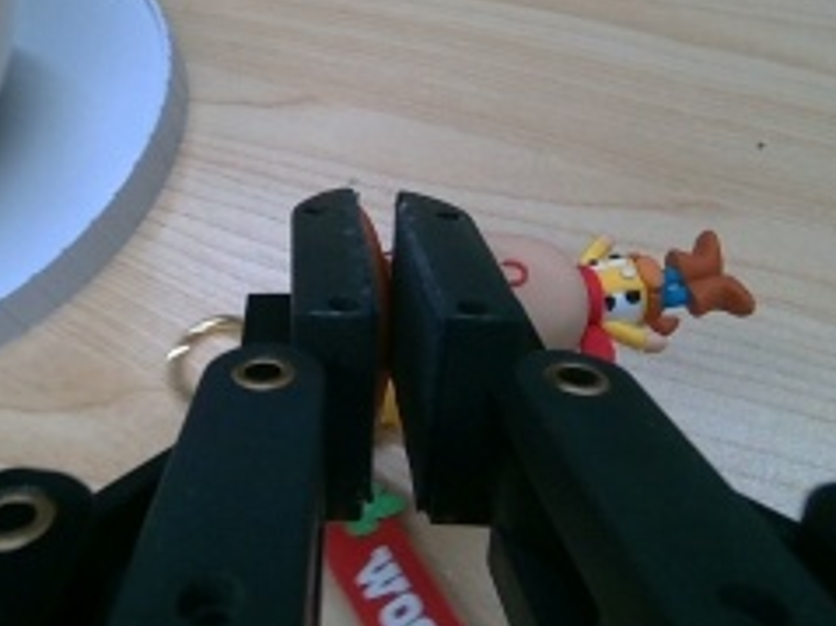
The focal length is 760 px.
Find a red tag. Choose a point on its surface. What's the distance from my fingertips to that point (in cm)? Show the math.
Where the fingertips would meet: pixel (373, 274), depth ~ 11.2 cm
Red tag: pixel (379, 571), depth ~ 14.4 cm
Ahead = object depth - fingertip depth = 14.4 - 11.2 = 3.2 cm
Right of the fingertips ~ 0.4 cm
Down from the fingertips ~ 5.8 cm
Total distance = sqrt(ahead**2 + right**2 + down**2) = sqrt(3.2**2 + 0.4**2 + 5.8**2) = 6.6 cm
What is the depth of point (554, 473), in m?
0.063
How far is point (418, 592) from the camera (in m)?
0.142
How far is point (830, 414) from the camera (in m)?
0.157
